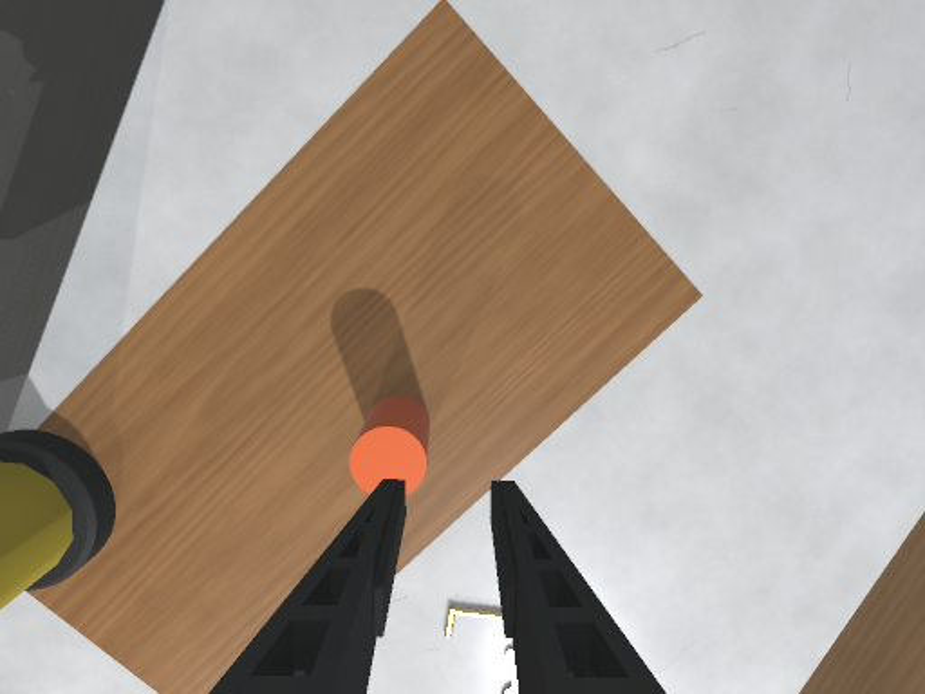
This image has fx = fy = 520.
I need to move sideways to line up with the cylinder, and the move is 1 inch left.
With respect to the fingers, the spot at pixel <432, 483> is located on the left.
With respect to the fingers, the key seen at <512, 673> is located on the right.
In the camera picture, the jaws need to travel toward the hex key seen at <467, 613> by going down.
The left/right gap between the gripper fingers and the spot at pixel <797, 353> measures 8 inches right.
